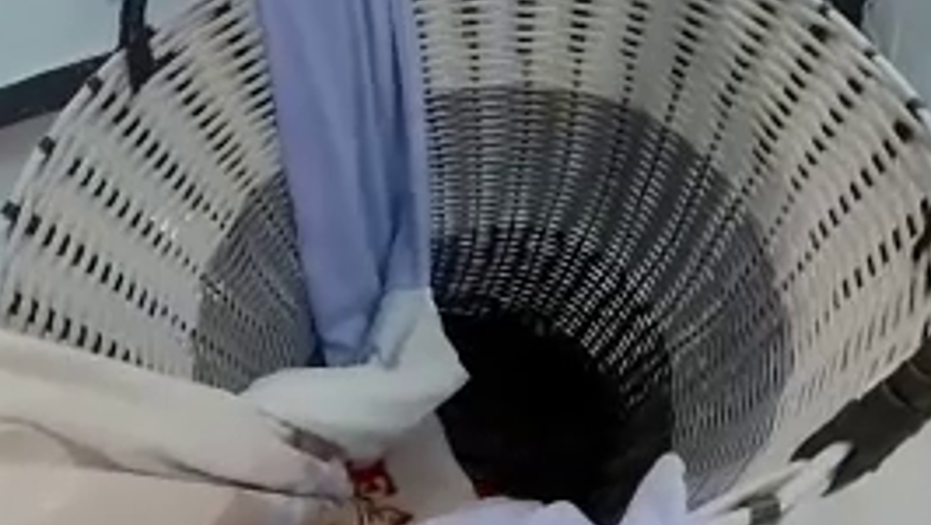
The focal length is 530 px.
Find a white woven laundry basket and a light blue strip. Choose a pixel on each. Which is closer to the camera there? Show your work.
White woven laundry basket: pixel (768, 127), depth ≈ 27.1 cm
Light blue strip: pixel (337, 127), depth ≈ 34.7 cm
Depths: 27.1 < 34.7
Closer to the camera: white woven laundry basket
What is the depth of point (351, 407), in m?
0.345
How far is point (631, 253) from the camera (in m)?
0.453
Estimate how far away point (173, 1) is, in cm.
77.7
